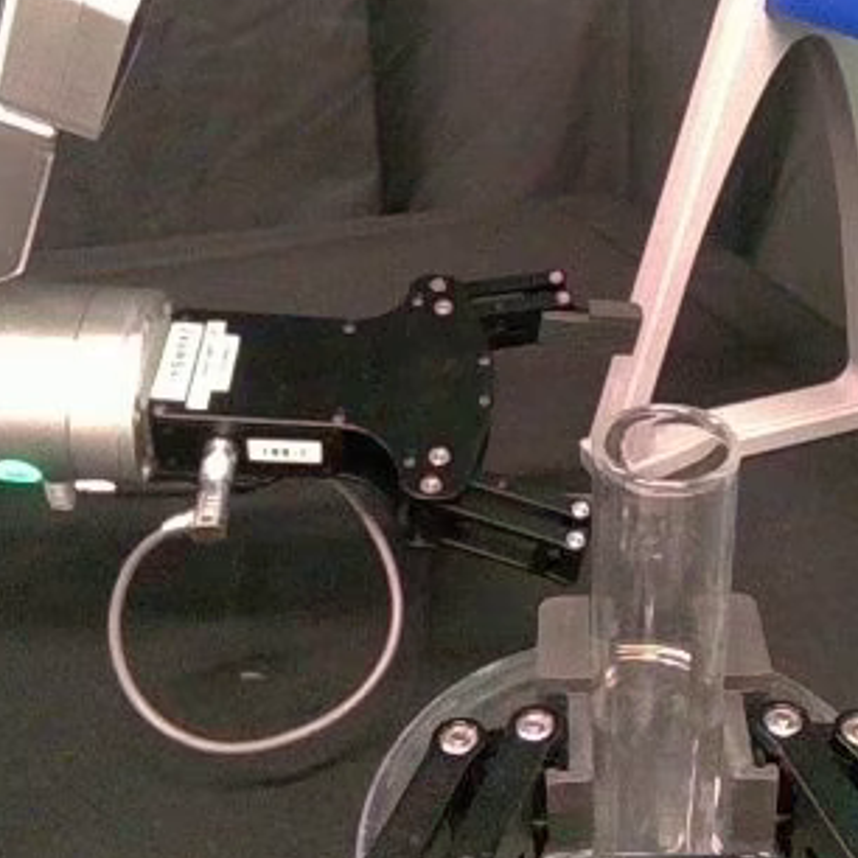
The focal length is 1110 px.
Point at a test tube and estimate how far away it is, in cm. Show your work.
Pixel: (663, 696)
Edges: (593, 630), (724, 630)
Size in pixels = 724 - 593 = 131 px
Real size ≈ 1.6 cm
Distance = focal length × real size / size in pixels = 1110 × 1.6 / 131 = 13.6 cm
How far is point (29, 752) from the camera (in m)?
0.342
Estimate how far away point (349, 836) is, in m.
0.319
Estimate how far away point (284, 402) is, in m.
0.318
